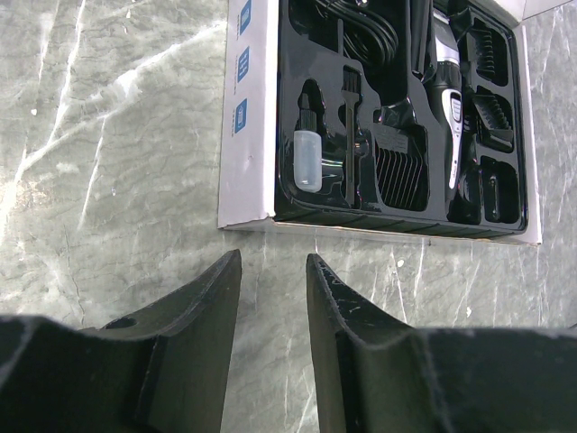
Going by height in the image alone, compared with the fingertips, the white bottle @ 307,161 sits higher.
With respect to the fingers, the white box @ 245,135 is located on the left.
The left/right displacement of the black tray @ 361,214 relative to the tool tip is 5 centimeters right.
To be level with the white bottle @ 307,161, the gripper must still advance 6 centimeters.
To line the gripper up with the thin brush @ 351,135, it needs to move 4 centimeters right.
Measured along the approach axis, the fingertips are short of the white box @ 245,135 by 7 centimeters.
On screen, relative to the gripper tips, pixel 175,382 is lower.
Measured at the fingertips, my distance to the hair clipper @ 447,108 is 20 centimeters.
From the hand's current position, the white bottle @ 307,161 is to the right.
